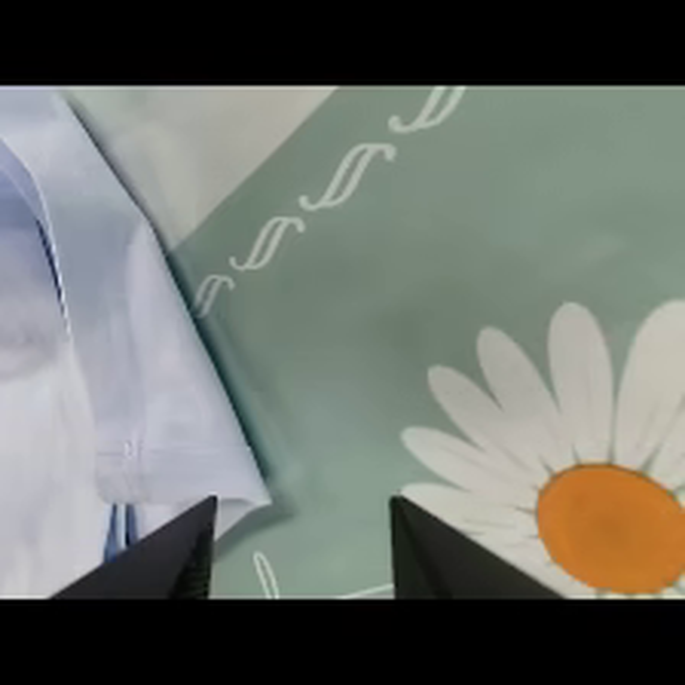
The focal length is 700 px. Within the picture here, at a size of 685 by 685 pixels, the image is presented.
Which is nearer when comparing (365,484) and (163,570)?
(163,570)

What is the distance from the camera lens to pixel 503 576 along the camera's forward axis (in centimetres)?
14.2

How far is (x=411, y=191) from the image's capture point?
0.191 meters

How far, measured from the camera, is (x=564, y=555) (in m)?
0.199

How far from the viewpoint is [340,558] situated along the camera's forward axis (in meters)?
0.252

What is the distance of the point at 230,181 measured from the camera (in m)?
0.229

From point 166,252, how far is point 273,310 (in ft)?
0.168

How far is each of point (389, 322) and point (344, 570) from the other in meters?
0.097

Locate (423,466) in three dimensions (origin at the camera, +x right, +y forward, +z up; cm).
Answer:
(3.9, 21.9, -2.7)

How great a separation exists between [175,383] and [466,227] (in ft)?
0.401

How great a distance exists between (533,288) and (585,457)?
0.154ft

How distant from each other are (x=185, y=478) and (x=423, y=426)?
3.84 inches

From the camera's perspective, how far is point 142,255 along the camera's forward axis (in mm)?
255

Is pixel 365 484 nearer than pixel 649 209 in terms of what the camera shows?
No

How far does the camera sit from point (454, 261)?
0.626ft

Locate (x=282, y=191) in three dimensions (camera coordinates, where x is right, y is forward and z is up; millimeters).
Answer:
(-5, 217, 59)

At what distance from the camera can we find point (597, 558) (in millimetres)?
193

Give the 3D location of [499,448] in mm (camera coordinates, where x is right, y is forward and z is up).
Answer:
(58, 201, -19)

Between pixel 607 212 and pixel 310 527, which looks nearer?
pixel 607 212

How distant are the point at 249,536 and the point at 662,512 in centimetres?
15.5

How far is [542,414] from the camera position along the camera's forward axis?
0.190 meters
